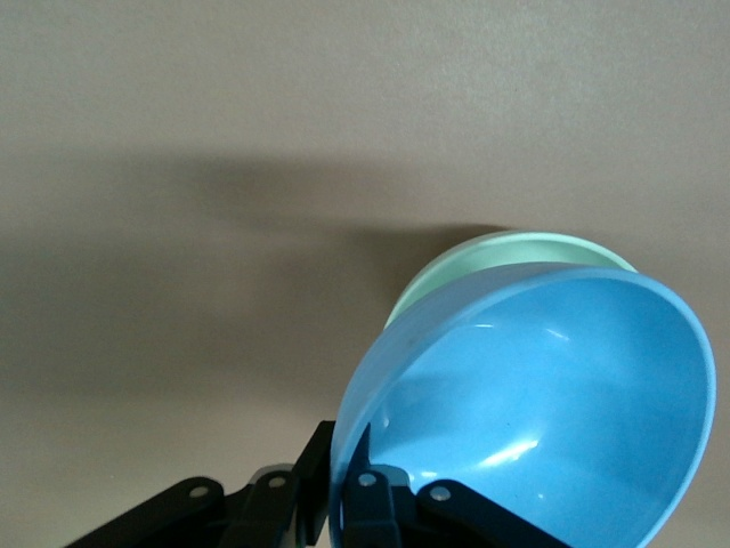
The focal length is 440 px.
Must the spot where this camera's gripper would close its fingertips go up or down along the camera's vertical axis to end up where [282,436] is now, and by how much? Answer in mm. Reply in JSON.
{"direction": "down", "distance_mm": 41}

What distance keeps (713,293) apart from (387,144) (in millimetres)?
205

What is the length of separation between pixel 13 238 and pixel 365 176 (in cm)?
19.7

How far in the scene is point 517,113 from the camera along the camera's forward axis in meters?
0.216

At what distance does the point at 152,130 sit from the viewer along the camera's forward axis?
0.220m

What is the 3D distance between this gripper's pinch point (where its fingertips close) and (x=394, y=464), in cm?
2.2

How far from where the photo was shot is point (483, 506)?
104 mm

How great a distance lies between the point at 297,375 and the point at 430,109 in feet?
0.557

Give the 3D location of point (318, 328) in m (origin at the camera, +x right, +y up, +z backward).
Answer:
(-0.029, -0.029, -0.260)

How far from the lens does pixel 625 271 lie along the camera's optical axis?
0.121 meters

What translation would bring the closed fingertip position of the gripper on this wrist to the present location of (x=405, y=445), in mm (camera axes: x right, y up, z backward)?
(24, -1, -3)

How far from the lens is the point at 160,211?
0.235 metres

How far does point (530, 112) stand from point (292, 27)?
121 millimetres

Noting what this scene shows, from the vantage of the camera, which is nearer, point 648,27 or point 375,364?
point 375,364

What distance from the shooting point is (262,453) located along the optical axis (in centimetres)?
29.5

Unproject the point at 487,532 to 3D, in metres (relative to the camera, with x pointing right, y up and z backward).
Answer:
(0.026, -0.055, -0.095)

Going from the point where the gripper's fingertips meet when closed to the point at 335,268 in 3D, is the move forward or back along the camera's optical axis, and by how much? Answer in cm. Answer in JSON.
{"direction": "forward", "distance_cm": 8.2}

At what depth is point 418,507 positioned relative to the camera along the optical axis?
0.355 feet

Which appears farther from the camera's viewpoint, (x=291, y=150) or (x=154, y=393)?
(x=154, y=393)

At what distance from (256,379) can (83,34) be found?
0.654 feet

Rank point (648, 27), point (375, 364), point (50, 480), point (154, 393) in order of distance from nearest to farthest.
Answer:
point (375, 364)
point (648, 27)
point (154, 393)
point (50, 480)

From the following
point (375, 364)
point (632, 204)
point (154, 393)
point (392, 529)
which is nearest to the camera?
point (392, 529)

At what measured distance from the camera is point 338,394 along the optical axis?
0.905ft

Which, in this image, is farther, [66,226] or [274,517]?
[66,226]

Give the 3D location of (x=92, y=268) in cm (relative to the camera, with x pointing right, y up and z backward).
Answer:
(-15.5, 0.6, -24.7)

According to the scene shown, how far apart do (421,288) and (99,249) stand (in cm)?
17.9

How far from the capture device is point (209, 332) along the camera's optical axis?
261 millimetres
